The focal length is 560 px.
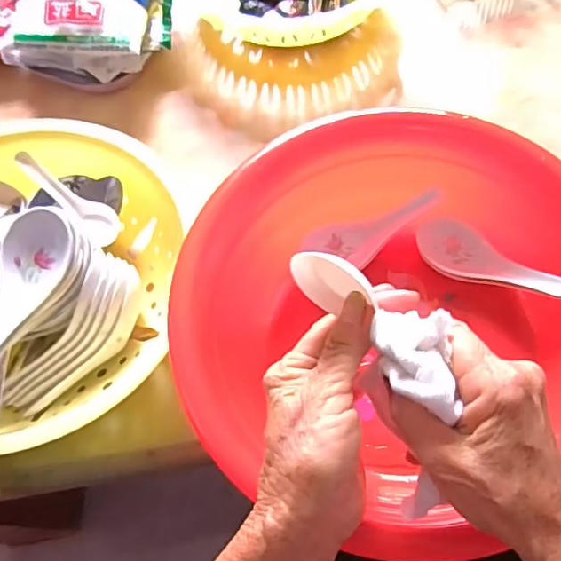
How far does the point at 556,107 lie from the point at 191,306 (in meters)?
0.426

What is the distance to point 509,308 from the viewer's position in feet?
1.374

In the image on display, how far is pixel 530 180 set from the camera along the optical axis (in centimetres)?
39.1

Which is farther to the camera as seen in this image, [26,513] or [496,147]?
[26,513]

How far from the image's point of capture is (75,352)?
426mm

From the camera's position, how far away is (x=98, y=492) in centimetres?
86.2

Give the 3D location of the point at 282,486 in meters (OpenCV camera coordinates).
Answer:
(0.002, 0.091, 0.241)

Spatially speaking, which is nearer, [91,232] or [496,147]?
[496,147]

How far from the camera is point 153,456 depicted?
0.415 metres

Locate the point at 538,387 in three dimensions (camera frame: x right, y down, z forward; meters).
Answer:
(0.119, 0.050, 0.240)

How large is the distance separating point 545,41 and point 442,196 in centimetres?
27.4

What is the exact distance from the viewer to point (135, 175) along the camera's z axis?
48.0 cm

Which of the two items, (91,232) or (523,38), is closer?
(91,232)

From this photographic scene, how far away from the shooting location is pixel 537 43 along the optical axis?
569 millimetres

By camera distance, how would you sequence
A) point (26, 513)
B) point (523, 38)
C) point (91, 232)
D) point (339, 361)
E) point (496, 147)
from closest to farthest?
point (339, 361)
point (496, 147)
point (91, 232)
point (523, 38)
point (26, 513)

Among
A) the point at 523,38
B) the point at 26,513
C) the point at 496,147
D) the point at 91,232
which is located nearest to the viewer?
the point at 496,147

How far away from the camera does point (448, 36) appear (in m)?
0.597

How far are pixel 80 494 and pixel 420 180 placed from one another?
70.9 centimetres

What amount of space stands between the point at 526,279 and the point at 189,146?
1.047 feet

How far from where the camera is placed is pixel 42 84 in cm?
58.1

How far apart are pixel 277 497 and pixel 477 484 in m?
0.088

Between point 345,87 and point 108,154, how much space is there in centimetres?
25.7

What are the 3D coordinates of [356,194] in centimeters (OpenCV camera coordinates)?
(6.2, -6.6, 44.2)
